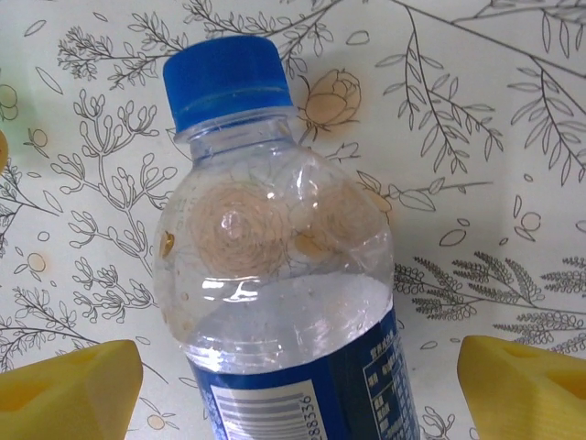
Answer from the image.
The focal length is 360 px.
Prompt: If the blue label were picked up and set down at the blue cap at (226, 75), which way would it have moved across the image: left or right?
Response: left

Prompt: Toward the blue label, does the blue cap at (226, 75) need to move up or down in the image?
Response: down

